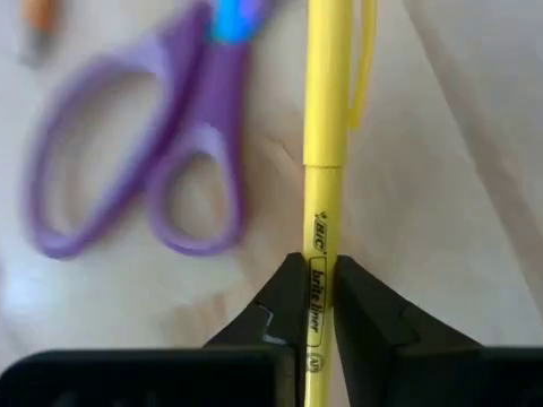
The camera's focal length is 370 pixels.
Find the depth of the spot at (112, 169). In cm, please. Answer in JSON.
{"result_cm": 14}
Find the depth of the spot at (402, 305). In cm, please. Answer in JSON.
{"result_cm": 7}
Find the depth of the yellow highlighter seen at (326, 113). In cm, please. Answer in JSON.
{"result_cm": 9}
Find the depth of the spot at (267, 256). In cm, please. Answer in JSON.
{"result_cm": 14}
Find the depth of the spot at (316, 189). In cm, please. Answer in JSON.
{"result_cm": 10}
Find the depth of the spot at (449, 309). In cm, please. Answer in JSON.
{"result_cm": 13}
